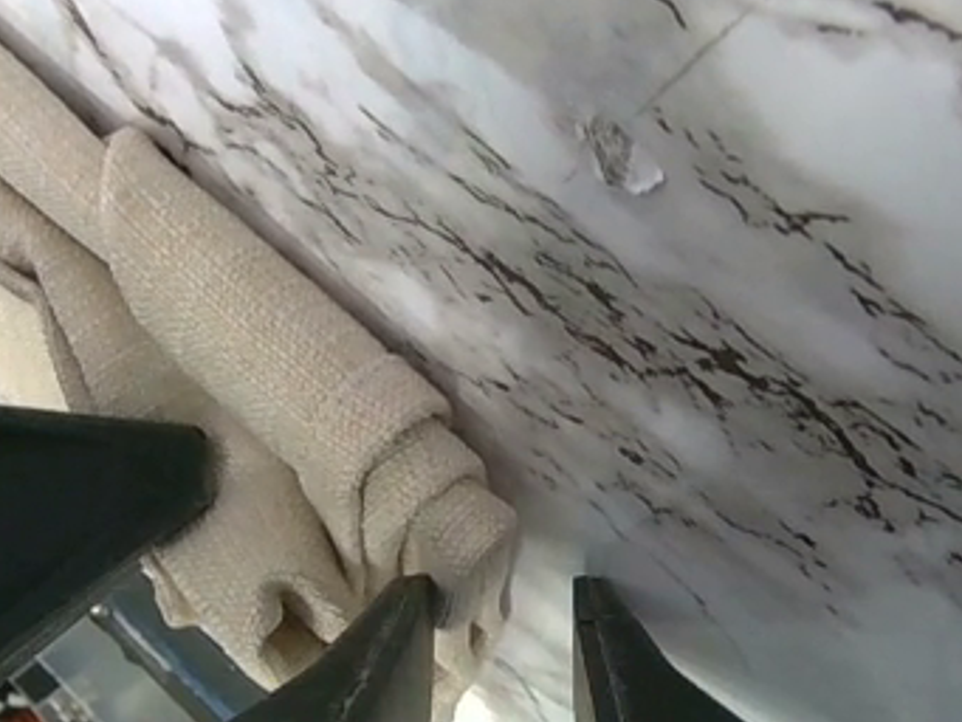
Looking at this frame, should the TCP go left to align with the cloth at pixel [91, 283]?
yes
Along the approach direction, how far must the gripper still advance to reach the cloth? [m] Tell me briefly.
Approximately 0.054 m.
